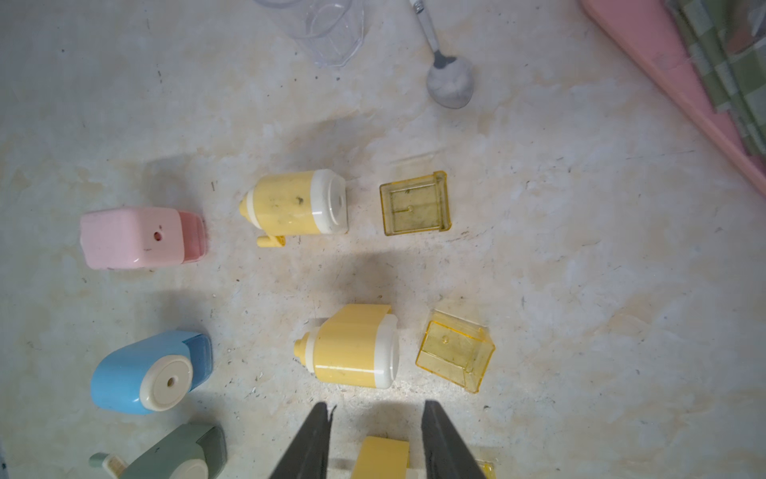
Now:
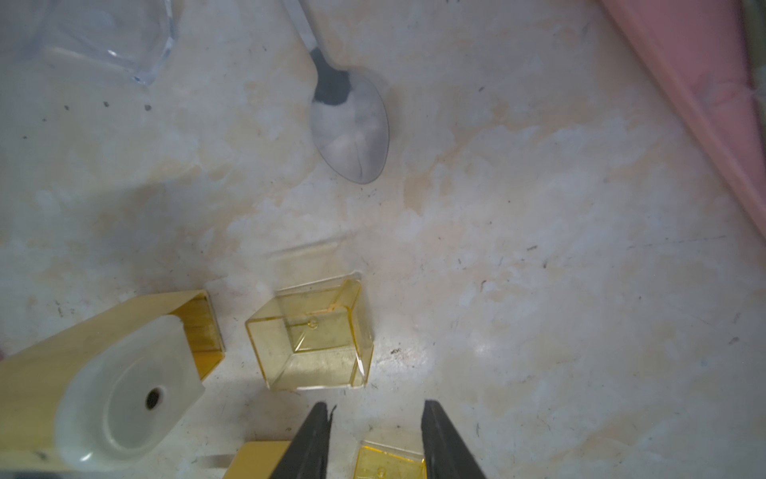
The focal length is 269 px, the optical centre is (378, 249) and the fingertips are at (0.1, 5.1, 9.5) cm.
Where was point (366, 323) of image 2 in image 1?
[446, 210]
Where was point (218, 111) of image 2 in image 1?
[376, 79]
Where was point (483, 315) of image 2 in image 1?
[527, 206]
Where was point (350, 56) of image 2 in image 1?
[452, 50]
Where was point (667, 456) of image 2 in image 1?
[682, 336]
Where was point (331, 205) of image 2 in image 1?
[432, 131]
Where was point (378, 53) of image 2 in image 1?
[469, 47]
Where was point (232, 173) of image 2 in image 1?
[376, 113]
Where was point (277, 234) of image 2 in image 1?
[396, 149]
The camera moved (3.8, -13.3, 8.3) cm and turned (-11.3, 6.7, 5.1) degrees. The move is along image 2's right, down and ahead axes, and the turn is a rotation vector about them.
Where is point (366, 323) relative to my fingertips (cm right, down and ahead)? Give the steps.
Match in image 1: (446, 210)
Lens distortion: small
Without the rotation = (446, 210) rotated by (11.3, -6.7, -5.1) degrees = (410, 150)
Shift in y = 150 - 323 = -173 px
Pixels from centre = 150 - 249 = -99 px
Depth = (focal length * move down - pixels from centre * move ahead) / shift = (269 * (-13.3) - (-99) * 8.3) / (-173) = (-3577.7 - (-821.7)) / (-173) = -2756 / (-173) = 15.9 cm
Right of the camera ≈ -0.7 cm
Down from the camera ≈ 4.1 cm
Offset = (right, down, depth) - fingertips = (-0.7, 4.1, 15.9) - (0.1, 5.1, 9.5) = (-0.8, -1.0, 6.4) cm
Would closing now pinch that exact spot? no
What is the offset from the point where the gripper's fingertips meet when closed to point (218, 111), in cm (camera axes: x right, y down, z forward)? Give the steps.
Match in image 1: (376, 79)
Lens distortion: small, but non-square pixels can throw off triangulation
Estimated depth ≈ 14.2 cm
Right of the camera ≈ -8.4 cm
Down from the camera ≈ -6.8 cm
Offset = (right, down, depth) - fingertips = (-8.4, -6.8, 14.2) - (0.1, 5.1, 9.5) = (-8.5, -11.9, 4.7) cm
Would closing now pinch that exact spot? no
